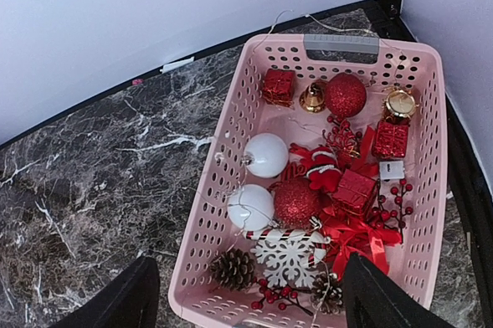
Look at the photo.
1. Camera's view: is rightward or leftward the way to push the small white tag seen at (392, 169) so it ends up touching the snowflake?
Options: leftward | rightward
leftward
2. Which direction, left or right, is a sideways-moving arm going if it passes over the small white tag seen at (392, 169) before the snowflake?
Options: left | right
left
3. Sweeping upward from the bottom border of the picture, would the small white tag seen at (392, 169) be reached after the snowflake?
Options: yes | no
yes
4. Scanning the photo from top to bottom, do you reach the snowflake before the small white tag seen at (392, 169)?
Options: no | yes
no
